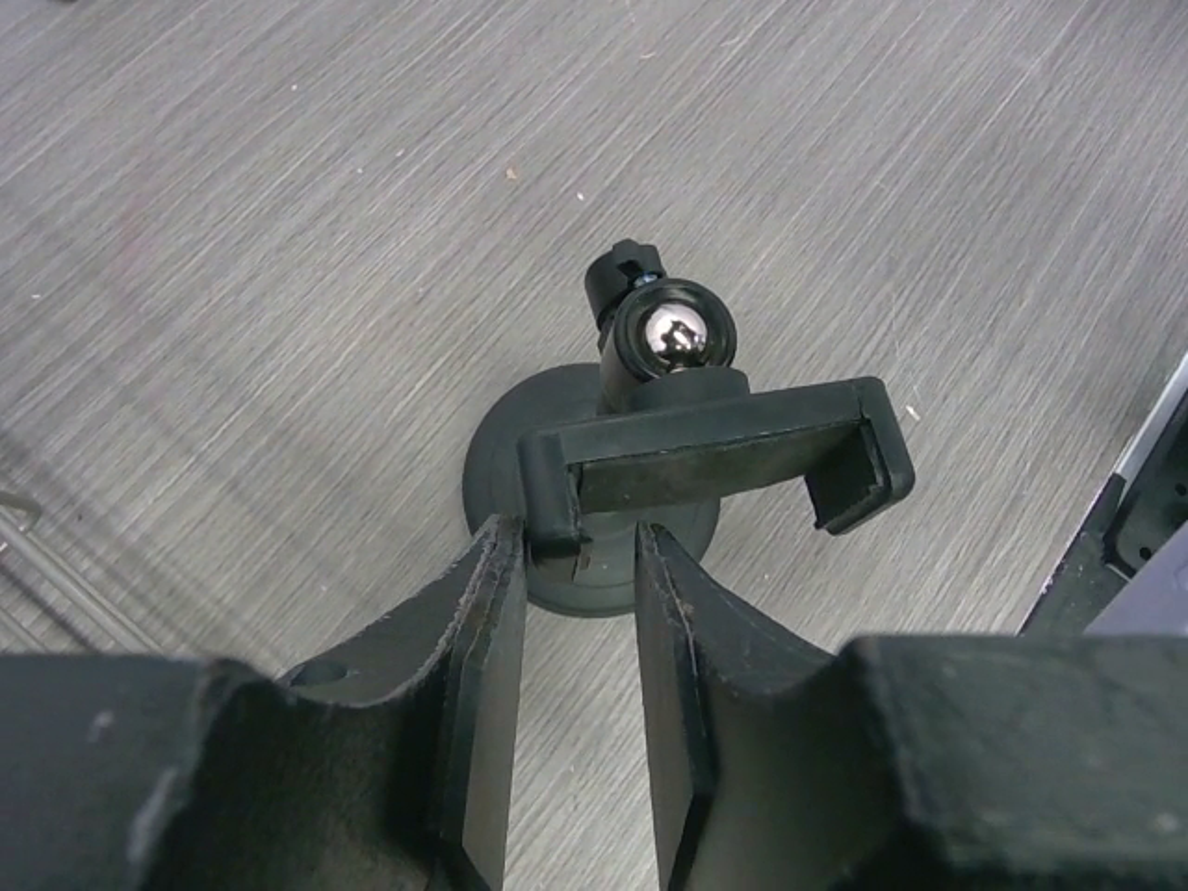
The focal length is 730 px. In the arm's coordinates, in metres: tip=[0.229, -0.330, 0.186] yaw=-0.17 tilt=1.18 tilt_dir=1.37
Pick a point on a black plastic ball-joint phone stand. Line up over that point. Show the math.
Black plastic ball-joint phone stand: at (596, 450)
Where the gripper would land: (579, 538)
Error right in the picture ≈ 0.001 m
Error up in the picture ≈ 0.011 m
Picture right, in the arm's axes = (cos(yaw), sin(yaw)) = (cos(-0.17), sin(-0.17)) = (0.986, -0.169)
Picture up, in the arm's axes = (-sin(yaw), cos(yaw)) = (0.169, 0.986)
Move = error right × picture right + error up × picture up = 0.001 × (0.986, -0.169) + 0.011 × (0.169, 0.986) = (0.003, 0.011) m
New position = tip + move = (0.229, -0.330) + (0.003, 0.011) = (0.232, -0.319) m
Distance to move = √(0.003² + 0.011²) = 0.011 m
Lined up already (within 0.02 m)? 0.011 < 0.02, so yes
